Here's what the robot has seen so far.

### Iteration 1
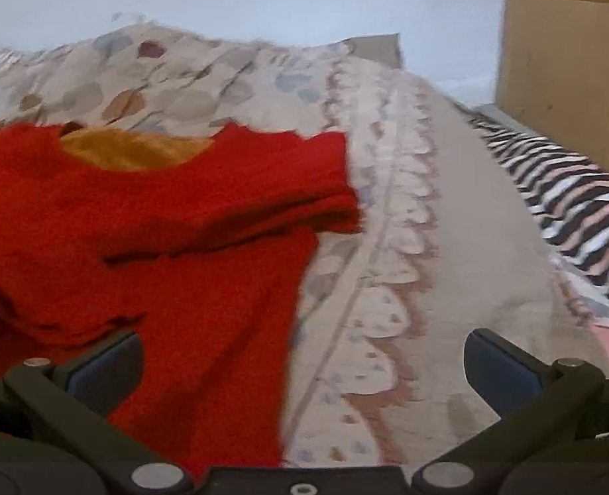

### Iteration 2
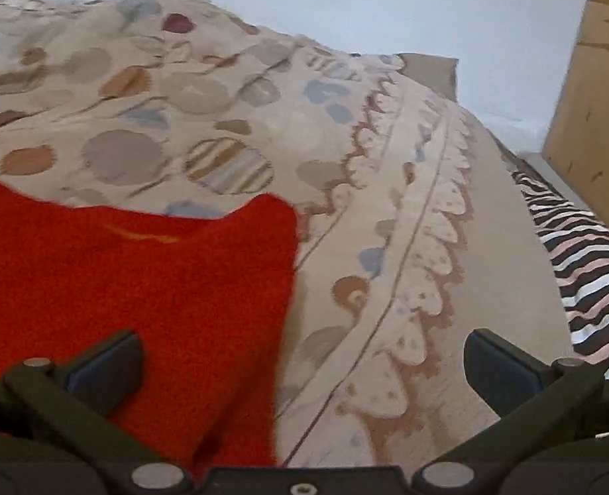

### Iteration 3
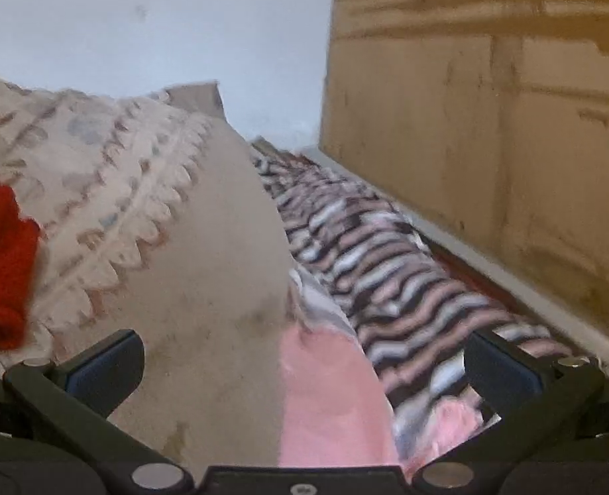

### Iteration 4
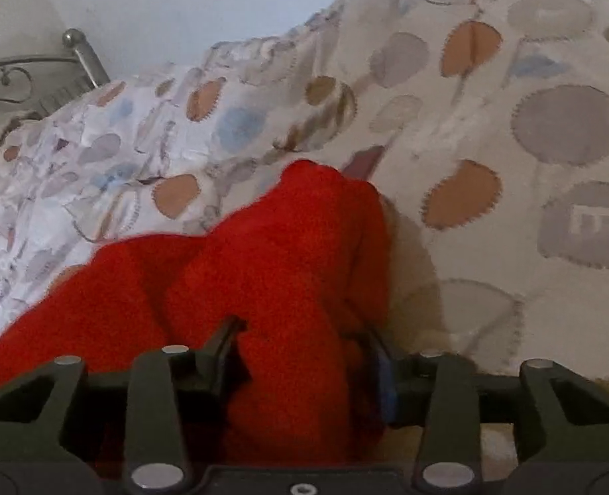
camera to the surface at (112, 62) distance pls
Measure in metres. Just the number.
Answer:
1.712
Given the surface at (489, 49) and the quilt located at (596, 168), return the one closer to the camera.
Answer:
quilt located at (596, 168)
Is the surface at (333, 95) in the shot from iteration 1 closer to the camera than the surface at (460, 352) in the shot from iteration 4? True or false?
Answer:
False
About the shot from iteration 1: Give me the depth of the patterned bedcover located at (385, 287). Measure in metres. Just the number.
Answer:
0.293
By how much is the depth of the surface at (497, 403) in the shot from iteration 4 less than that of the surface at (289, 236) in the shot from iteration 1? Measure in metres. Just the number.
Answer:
0.254
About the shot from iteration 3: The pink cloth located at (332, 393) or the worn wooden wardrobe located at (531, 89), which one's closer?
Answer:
pink cloth
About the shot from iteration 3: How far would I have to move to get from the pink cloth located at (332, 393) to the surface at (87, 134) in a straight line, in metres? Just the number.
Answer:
0.540
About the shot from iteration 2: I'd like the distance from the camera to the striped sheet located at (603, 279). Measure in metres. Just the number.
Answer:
0.443
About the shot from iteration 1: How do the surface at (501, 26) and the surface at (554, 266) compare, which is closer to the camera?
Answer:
surface at (554, 266)
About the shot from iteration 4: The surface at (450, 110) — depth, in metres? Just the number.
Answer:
0.317
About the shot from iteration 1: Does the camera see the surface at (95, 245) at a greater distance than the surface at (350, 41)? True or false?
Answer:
False
